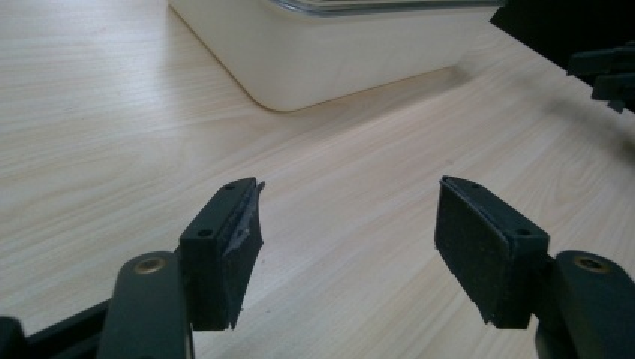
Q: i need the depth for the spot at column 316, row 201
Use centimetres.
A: 20.0 centimetres
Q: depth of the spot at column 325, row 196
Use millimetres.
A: 204 millimetres
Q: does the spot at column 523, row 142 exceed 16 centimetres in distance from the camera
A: yes
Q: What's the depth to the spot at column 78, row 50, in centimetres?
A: 22.5 centimetres
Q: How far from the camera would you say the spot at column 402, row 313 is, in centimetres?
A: 16.9 centimetres
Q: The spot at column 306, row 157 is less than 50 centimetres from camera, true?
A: yes
